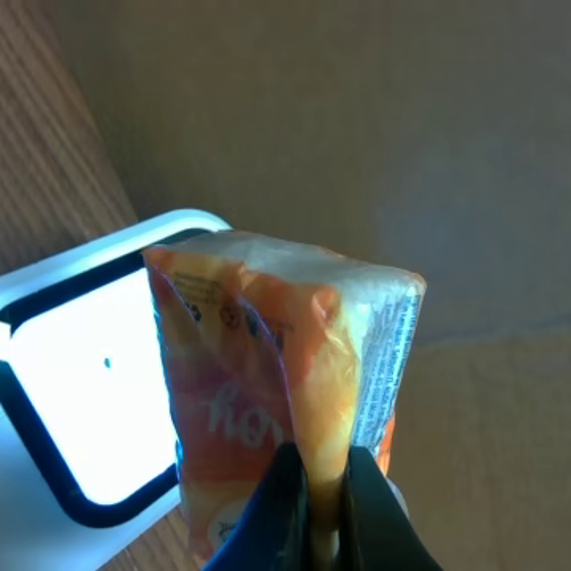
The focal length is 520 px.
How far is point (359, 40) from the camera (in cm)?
20.0
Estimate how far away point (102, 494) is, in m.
0.148
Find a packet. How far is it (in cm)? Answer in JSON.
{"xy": [287, 318], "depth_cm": 8.0}
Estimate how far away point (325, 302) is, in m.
0.078
